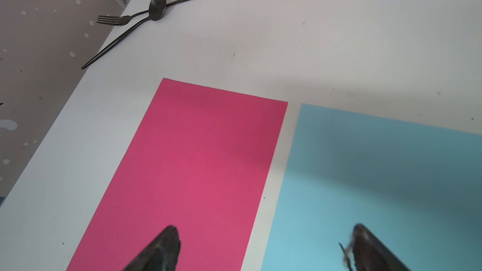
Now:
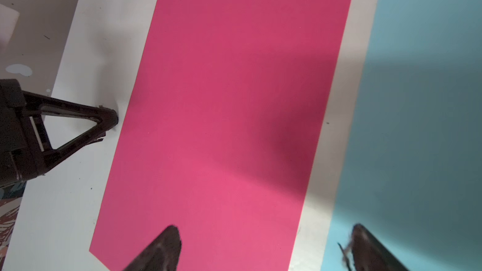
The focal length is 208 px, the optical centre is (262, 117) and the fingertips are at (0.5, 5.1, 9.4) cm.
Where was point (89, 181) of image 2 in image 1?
[62, 237]
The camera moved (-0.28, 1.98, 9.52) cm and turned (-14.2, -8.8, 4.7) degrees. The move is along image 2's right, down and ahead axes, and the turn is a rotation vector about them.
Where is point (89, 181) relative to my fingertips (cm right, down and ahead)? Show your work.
Match in image 1: (62, 237)
Lens distortion: small
Corrected for the turn = (62, 237) rotated by (14.2, 8.8, -4.7) degrees = (137, 178)
Parallax in x = 137 - 89 = 48 px
Pixels from centre = 137 - 262 = -125 px
Depth = (focal length * move right - pixels from centre * move ahead) / parallax = (208 * (-0.28) - (-125) * 9.52) / 48 = (-58.24 - (-1190)) / 48 = 1131.76 / 48 = 23.6 cm
Right of the camera ≈ -19.7 cm
Down from the camera ≈ 6.9 cm
From the fingertips = (right, down, depth) - fingertips = (-19.7, 6.9, 23.6) - (0.5, 5.1, 9.4) = (-20.2, 1.8, 14.2) cm
If I closed now, would that point be between the fingertips? no
